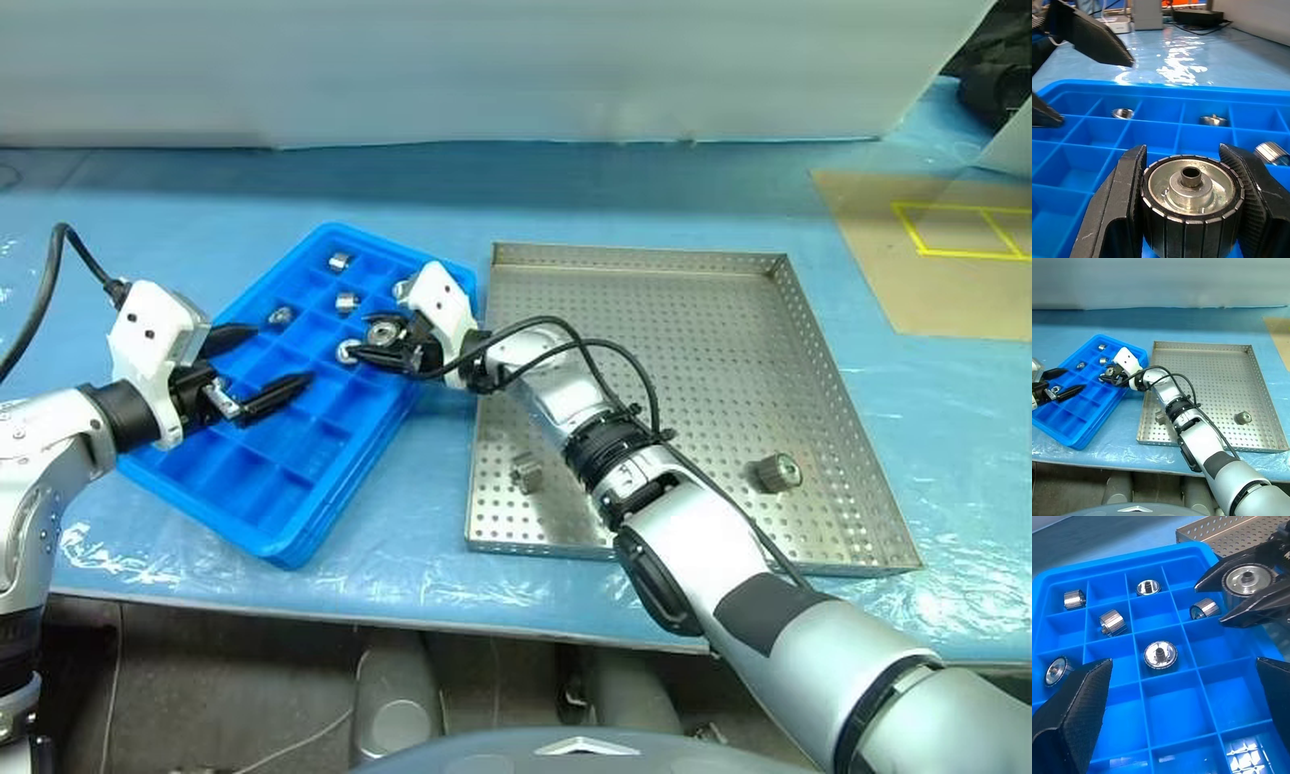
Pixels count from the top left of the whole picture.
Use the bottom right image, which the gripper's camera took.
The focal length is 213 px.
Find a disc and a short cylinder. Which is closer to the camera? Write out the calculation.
Disc: at (1160, 655), depth ≈ 21.1 cm
Short cylinder: at (1113, 619), depth ≈ 23.6 cm
Compare the depths: 21.1 < 23.6
Answer: disc
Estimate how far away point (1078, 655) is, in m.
0.223
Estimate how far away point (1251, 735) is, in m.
0.174
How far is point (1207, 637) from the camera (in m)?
0.241
